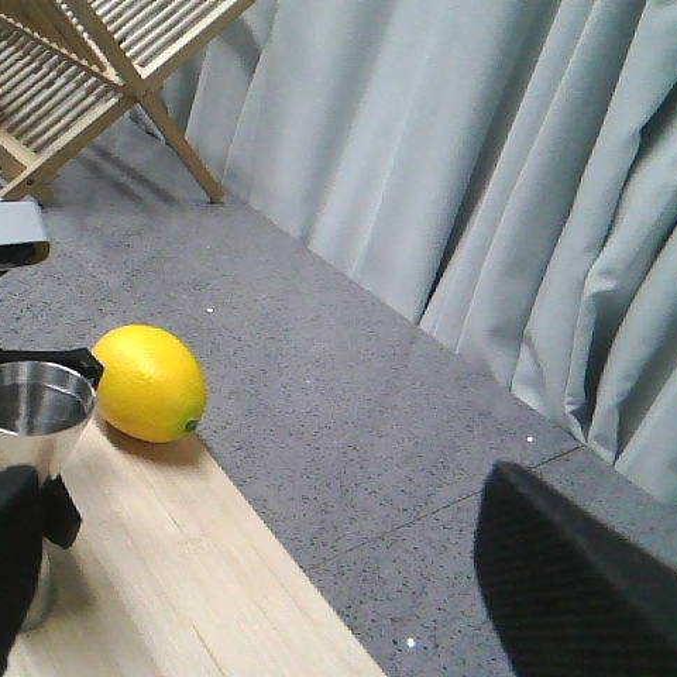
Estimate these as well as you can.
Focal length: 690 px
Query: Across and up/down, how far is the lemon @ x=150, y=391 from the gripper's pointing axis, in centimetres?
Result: left 6.8 cm and down 10.6 cm
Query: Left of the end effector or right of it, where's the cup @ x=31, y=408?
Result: left
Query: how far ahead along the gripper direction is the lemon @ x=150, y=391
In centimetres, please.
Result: 26.2 cm
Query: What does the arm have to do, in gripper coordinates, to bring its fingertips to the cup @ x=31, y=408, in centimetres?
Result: left 9.6 cm, down 6.0 cm and forward 15.4 cm
